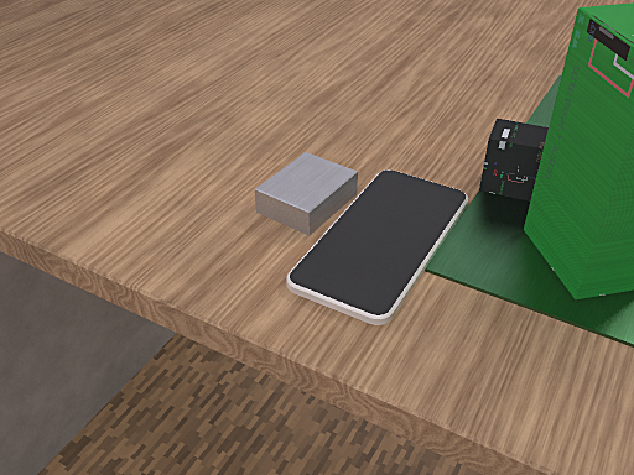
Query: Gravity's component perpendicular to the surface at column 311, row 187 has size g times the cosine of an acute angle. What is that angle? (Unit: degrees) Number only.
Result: 0
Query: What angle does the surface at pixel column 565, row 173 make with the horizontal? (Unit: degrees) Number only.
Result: 90
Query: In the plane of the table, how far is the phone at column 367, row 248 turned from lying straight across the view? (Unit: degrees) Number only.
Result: 60
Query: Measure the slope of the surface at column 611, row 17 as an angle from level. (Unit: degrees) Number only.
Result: 0
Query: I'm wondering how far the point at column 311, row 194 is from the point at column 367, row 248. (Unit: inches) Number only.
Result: 2.3
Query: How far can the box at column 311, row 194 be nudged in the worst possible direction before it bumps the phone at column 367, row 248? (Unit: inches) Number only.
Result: 0.2
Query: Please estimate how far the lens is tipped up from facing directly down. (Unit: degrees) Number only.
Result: 51
